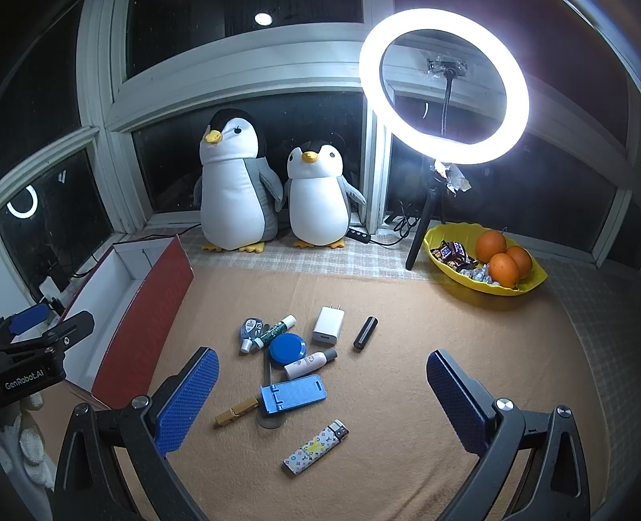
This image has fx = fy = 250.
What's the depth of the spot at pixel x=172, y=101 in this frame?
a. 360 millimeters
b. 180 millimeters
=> a
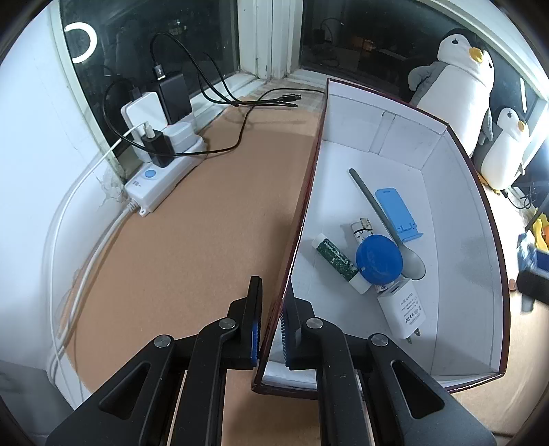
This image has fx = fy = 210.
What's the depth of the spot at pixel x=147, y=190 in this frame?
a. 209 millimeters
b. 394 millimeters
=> a
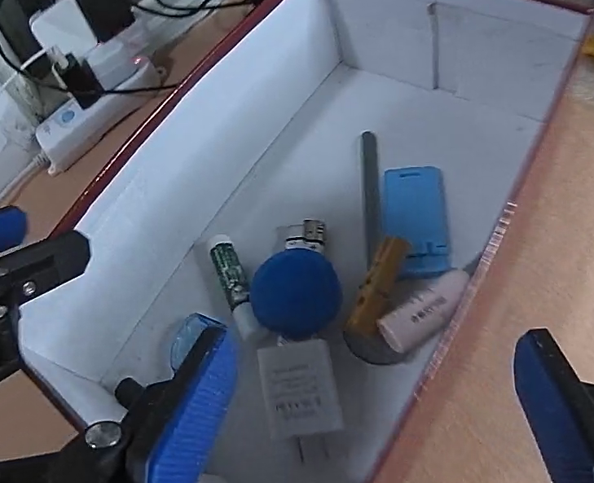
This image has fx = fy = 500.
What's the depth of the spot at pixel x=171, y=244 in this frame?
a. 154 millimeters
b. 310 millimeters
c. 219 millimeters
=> b
